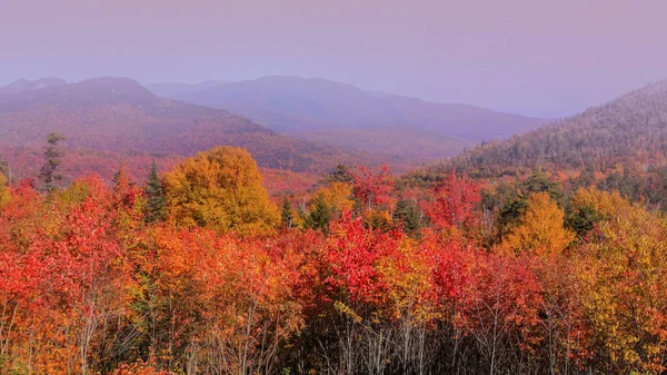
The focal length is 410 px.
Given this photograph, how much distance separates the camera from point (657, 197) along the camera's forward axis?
79.4 m

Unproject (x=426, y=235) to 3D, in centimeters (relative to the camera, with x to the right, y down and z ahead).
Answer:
(797, 411, 3519)

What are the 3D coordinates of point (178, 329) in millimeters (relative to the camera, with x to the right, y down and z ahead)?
(-7088, 6503, 18719)

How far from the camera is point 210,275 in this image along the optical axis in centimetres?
1617

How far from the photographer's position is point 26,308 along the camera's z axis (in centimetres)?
1552

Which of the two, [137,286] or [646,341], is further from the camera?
[137,286]

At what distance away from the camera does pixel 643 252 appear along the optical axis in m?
13.5

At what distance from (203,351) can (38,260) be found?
7264 mm

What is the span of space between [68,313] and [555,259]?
1161 inches

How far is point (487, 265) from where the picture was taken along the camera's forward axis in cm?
2378

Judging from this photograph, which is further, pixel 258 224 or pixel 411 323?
pixel 258 224

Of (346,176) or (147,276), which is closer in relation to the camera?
(147,276)

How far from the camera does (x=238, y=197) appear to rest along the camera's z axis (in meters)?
35.7

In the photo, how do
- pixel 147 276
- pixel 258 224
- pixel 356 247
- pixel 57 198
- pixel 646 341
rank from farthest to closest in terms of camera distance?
pixel 57 198 > pixel 258 224 > pixel 147 276 > pixel 356 247 > pixel 646 341

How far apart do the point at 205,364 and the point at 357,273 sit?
302 inches

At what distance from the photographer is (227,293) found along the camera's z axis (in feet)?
51.4

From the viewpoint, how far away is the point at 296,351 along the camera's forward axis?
2083 cm

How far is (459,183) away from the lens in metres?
67.8

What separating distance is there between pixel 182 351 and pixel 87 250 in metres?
6.54

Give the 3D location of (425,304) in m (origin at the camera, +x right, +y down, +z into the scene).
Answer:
(3.91, 4.97, 17.45)

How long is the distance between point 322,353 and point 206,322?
6.71 metres

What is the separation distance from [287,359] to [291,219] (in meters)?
30.8

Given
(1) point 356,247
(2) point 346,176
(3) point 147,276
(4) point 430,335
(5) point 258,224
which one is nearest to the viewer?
(1) point 356,247
